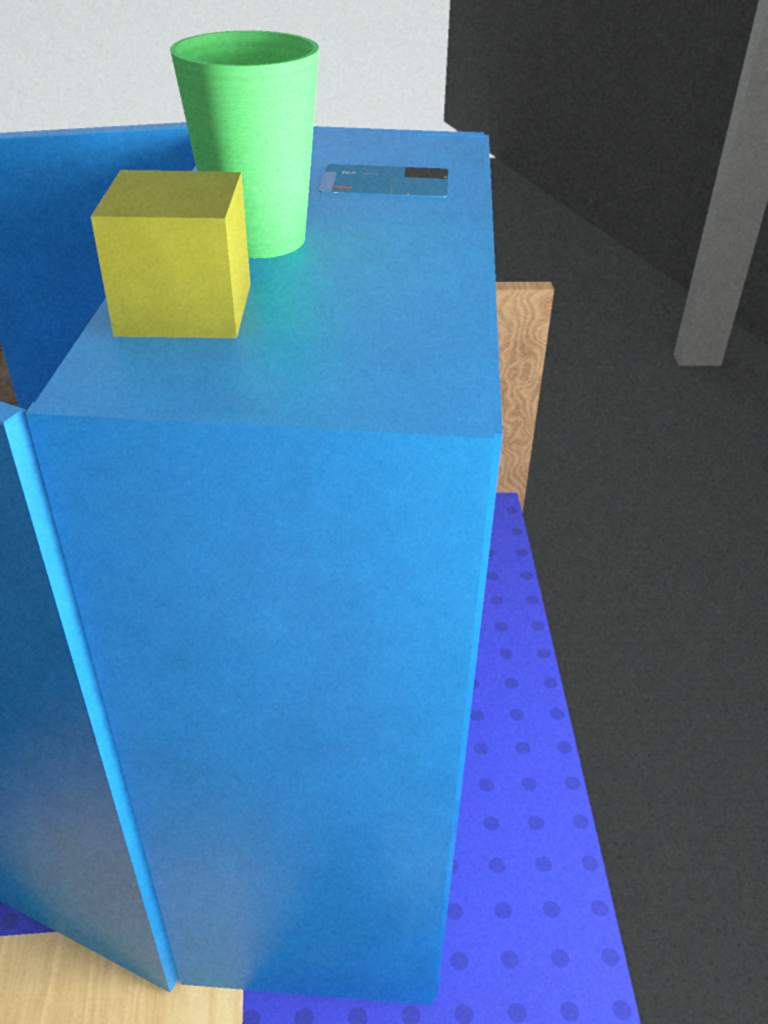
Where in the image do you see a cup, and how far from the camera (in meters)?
(254, 124), 0.481 meters

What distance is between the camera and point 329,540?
0.439 meters

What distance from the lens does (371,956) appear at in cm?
70.0

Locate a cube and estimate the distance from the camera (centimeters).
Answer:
[173, 253], 43.4 centimeters

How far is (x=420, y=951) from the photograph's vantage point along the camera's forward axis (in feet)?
2.262

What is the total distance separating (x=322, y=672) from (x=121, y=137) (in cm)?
46.6

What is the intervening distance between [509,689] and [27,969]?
1.724ft

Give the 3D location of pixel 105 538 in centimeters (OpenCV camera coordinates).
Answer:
(-13.5, 1.3, 44.9)

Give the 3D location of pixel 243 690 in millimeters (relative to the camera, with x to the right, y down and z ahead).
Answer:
(-78, 99, 514)

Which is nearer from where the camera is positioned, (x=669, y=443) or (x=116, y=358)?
(x=116, y=358)

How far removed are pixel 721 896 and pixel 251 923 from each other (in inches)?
46.14

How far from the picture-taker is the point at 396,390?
0.426 meters

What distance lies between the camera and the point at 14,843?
2.306ft

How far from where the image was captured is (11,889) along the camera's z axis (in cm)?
77.2

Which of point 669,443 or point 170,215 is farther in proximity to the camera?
point 669,443

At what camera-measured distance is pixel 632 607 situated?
83.10 inches

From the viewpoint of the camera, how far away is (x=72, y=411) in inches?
16.03

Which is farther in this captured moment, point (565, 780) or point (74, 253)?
point (565, 780)

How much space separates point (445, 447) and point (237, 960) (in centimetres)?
51.4
